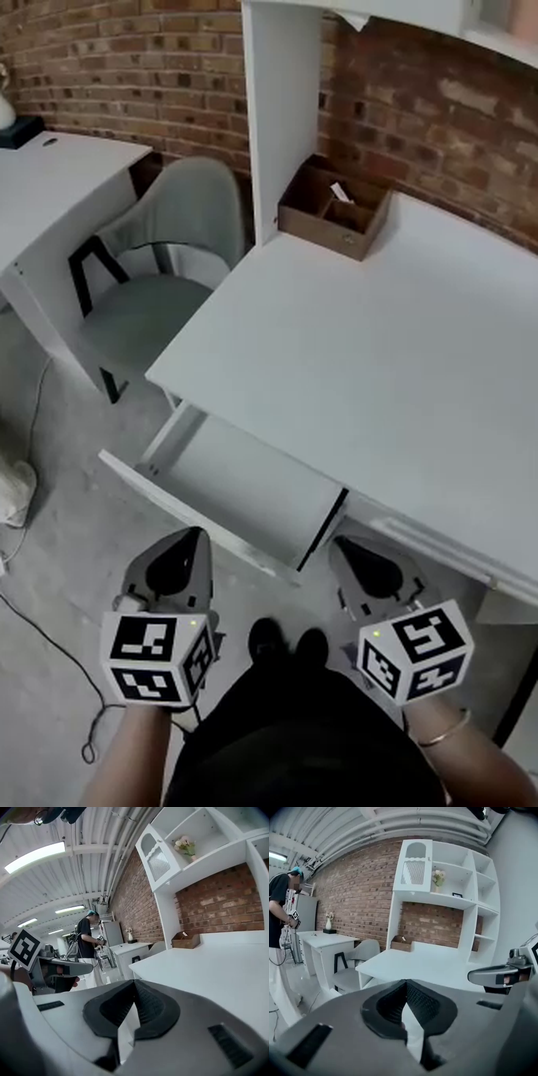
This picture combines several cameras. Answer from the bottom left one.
- Q: distance between point (203, 977) and point (134, 877)?
(A) 704 centimetres
(B) 351 centimetres
(C) 175 centimetres
- C
- If I'm looking through this camera, how far away is point (104, 968)?
(A) 2740 centimetres
(B) 582 centimetres
(C) 1263 centimetres
(D) 268 centimetres
- D
- depth of point (97, 900)
(A) 652 centimetres
(B) 327 centimetres
(C) 2592 centimetres
(D) 1300 centimetres
- B
- Between point (203, 977) and point (188, 970), which is at greater depth?
(A) point (188, 970)
(B) point (203, 977)
- A
- Does point (83, 877) appear deeper in the image than point (134, 877)?
(A) Yes
(B) No
- A
- Point (134, 924) is how far from the camera?
(A) 284 centimetres
(B) 109 centimetres
(C) 176 centimetres
(D) 457 centimetres
- C
- Compute the norm of the vector from point (83, 877) to point (134, 924).
(A) 219 centimetres
(B) 806 centimetres
(C) 420 centimetres
(D) 114 centimetres
- A
